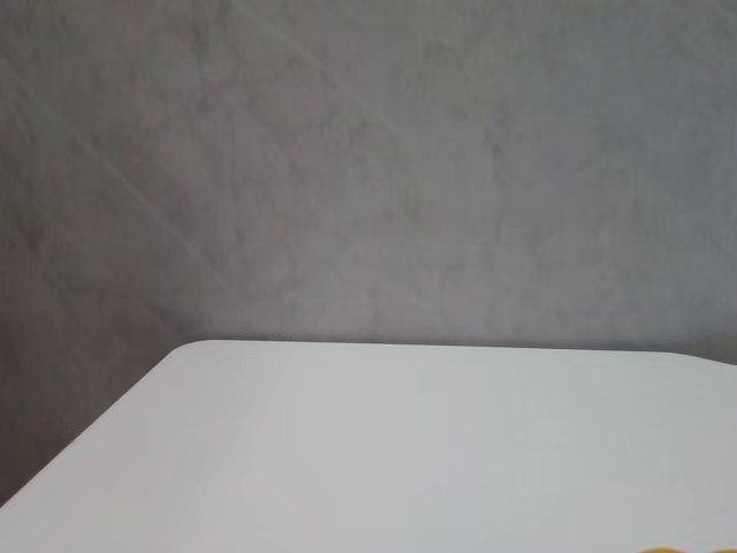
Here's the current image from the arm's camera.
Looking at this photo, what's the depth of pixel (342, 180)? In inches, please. 20.8 inches
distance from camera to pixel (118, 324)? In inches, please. 23.4 inches
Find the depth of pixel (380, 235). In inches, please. 21.2 inches
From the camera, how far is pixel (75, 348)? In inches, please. 23.9 inches
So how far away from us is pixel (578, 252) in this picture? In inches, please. 20.6 inches
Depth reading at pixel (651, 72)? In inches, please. 18.7 inches
